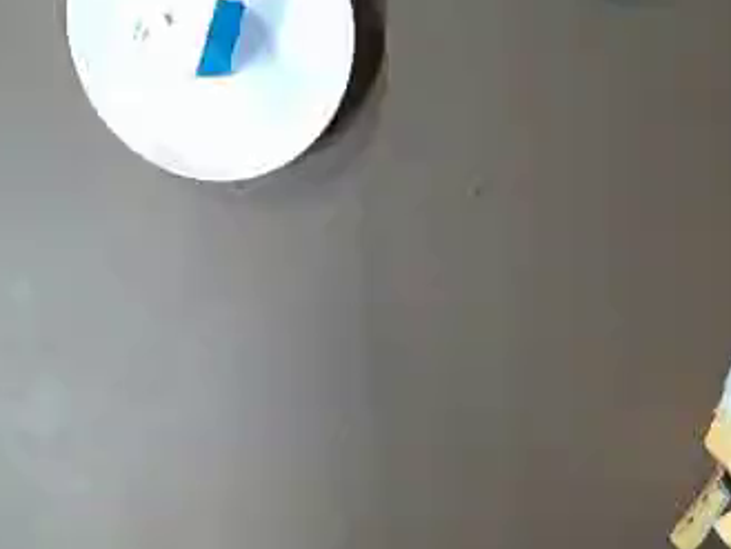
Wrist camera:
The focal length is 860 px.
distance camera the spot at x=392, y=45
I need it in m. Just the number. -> 0.576
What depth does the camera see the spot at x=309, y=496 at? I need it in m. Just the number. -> 0.634
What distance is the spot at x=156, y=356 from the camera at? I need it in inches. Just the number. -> 25.2
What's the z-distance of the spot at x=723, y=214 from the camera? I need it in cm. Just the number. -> 54.6
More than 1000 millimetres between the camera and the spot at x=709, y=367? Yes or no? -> No
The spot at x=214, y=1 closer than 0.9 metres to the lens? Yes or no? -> Yes
